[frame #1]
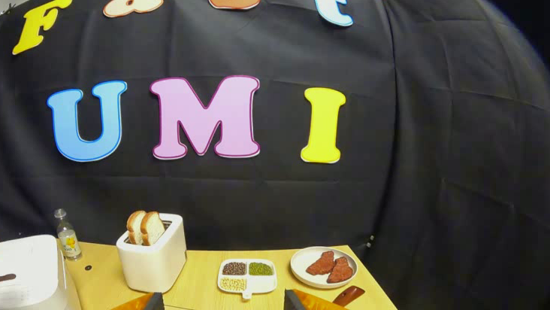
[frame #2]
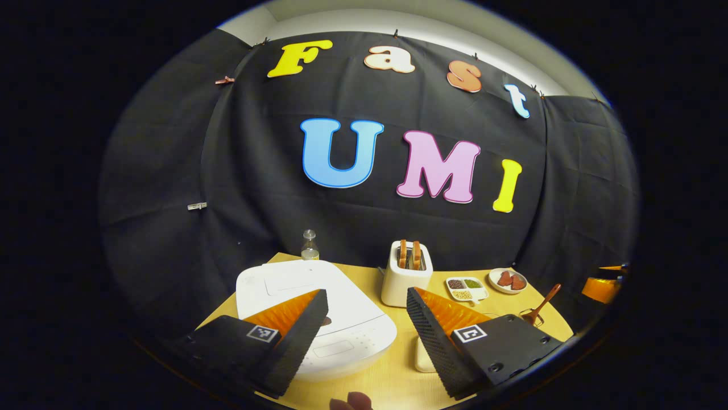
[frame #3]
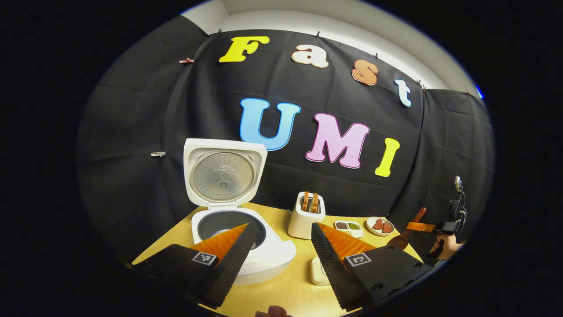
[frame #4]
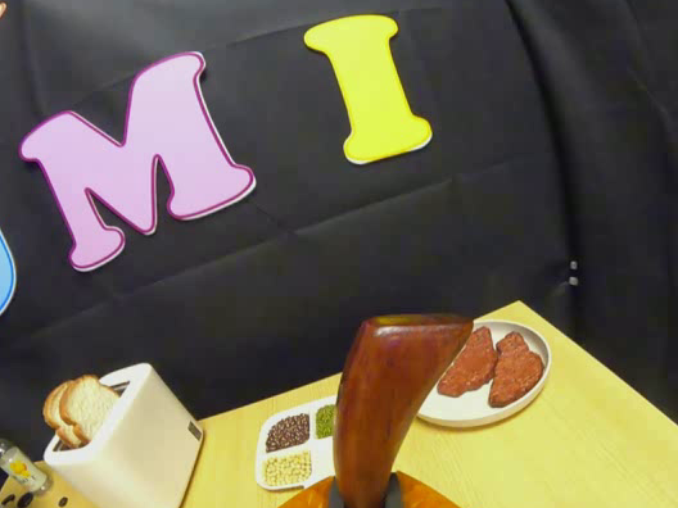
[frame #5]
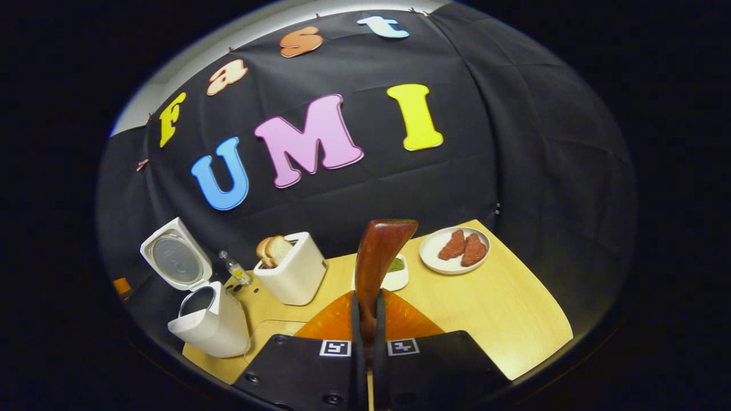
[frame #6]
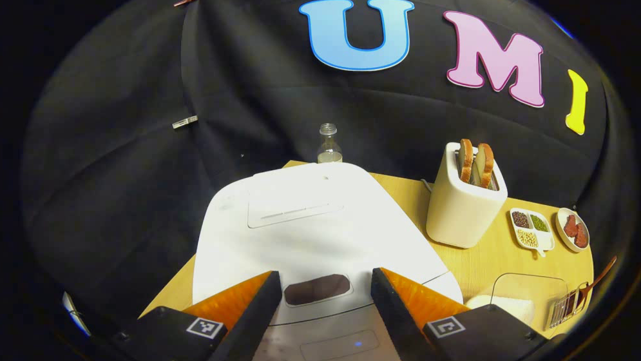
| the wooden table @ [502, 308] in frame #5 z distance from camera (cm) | 22.7 |
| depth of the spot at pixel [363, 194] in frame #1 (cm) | 96.0 |
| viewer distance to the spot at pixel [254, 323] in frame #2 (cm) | 7.0 |
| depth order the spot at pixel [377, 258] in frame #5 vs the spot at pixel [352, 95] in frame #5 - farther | spot at pixel [352, 95] in frame #5 |
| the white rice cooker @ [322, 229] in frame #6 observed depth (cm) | 19.3 |
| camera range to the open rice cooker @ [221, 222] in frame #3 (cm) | 38.7 |
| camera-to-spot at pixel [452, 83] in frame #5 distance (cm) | 52.5 |
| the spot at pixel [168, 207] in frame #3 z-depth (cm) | 66.2 |
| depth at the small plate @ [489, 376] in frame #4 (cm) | 44.6 |
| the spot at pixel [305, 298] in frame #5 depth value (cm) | 43.1 |
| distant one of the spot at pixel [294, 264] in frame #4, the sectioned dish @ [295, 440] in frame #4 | spot at pixel [294, 264] in frame #4 |
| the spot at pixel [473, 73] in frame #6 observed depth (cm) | 36.2 |
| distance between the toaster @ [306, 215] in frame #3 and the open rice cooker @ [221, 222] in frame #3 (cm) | 30.1 |
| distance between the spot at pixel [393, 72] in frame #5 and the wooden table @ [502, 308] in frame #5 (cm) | 88.5 |
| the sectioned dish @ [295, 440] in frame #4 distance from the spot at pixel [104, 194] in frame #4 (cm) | 53.0 |
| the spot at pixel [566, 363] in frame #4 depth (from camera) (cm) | 41.4 |
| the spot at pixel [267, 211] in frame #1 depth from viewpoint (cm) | 85.0 |
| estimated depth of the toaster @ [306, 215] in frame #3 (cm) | 47.6 |
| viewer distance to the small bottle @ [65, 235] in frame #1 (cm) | 47.4 |
